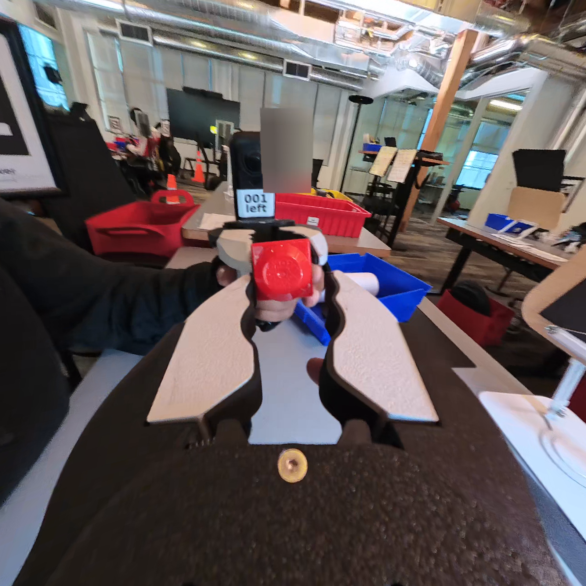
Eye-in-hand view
Query: Depth of pixel (x=574, y=344) from the viewer? I need it in meters. Leave out the unit.
Result: 0.315
Query: Depth of pixel (x=285, y=293) from the viewer? I need it in meters. Leave out the unit.
Result: 0.117
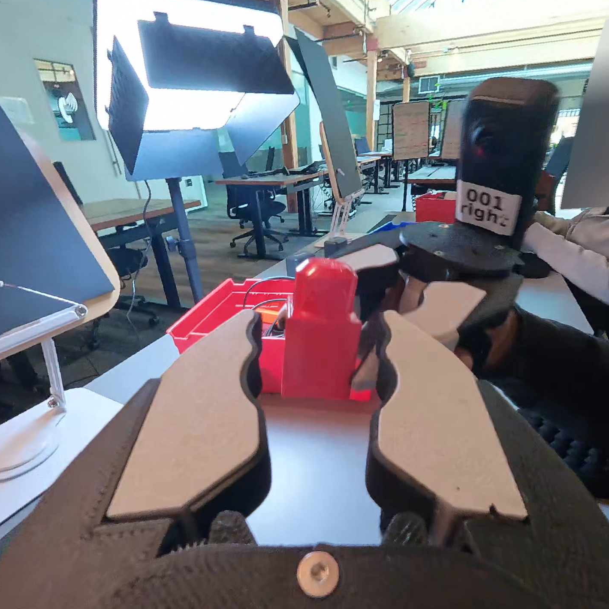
Query: Depth of pixel (x=68, y=426) from the viewer? I need it in meters. Leave out the unit.
Result: 0.459
Query: Depth of pixel (x=324, y=255) from the viewer? I need it in meters. Leave out the unit.
Result: 1.063
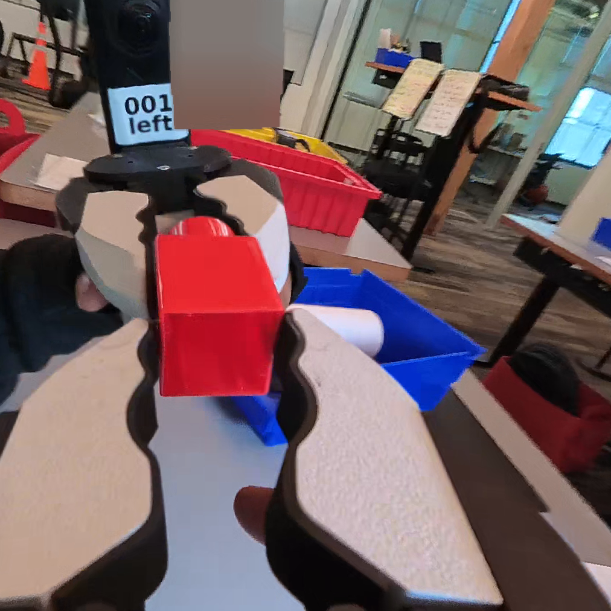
Query: Depth of pixel (x=374, y=468) from the viewer? I need it in meters. Leave out the unit.
Result: 0.081
Query: Depth of pixel (x=43, y=434) from the viewer? I need it in meters. Leave out the unit.
Result: 0.079
